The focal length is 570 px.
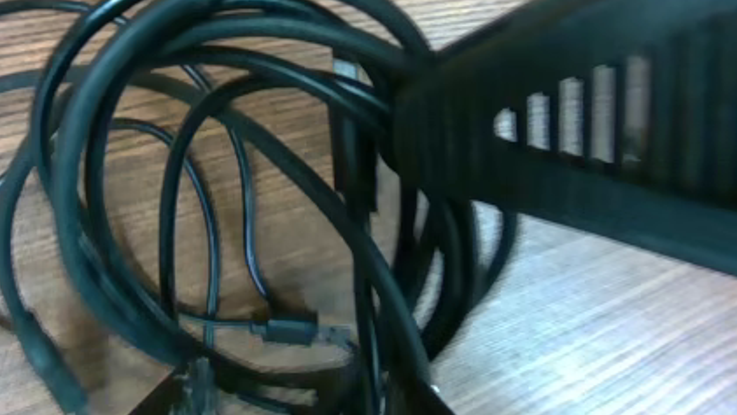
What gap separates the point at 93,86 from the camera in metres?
0.098

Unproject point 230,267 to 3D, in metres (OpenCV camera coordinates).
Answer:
(-0.047, 0.020, 0.191)

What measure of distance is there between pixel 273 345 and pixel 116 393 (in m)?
0.054

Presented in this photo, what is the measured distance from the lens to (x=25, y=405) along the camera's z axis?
0.162 metres

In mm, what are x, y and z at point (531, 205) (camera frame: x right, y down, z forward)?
(24, 0, 89)

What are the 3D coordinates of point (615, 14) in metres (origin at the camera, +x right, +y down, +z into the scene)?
(0.033, -0.026, 0.080)

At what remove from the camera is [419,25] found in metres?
0.222

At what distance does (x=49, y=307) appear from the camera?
0.163 metres

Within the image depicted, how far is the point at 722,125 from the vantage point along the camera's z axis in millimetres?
87

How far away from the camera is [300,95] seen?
20.0cm

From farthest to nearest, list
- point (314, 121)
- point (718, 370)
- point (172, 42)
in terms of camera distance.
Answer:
point (718, 370) > point (314, 121) > point (172, 42)

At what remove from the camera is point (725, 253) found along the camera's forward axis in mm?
88

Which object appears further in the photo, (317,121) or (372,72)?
(317,121)

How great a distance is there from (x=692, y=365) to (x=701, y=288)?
1.61 inches

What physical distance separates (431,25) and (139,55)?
5.80 inches

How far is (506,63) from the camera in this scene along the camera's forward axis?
8.4 centimetres

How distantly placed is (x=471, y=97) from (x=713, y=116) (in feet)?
0.112

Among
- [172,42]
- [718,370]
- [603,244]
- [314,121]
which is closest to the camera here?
[172,42]

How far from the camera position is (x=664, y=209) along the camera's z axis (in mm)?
88

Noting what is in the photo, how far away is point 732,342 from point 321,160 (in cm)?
27.0

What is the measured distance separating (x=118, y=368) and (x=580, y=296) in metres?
0.204

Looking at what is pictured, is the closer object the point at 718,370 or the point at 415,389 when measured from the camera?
the point at 415,389

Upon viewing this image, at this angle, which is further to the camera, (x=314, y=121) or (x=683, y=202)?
(x=314, y=121)
